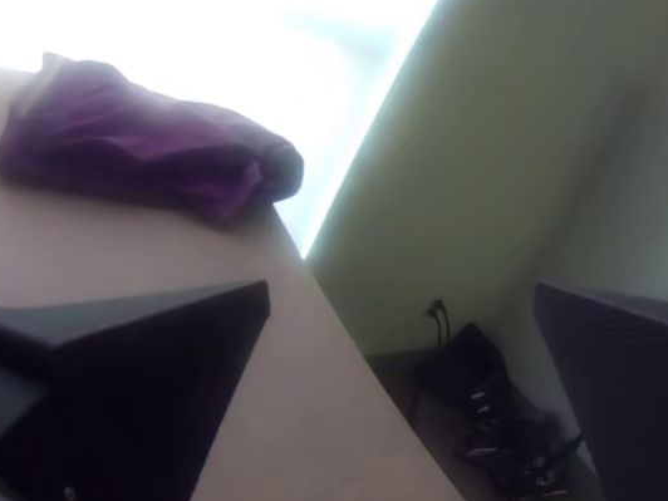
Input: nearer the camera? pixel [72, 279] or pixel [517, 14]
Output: Pixel [72, 279]
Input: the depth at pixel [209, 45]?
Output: 24.0 inches
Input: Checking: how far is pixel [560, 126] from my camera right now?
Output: 40.9 inches
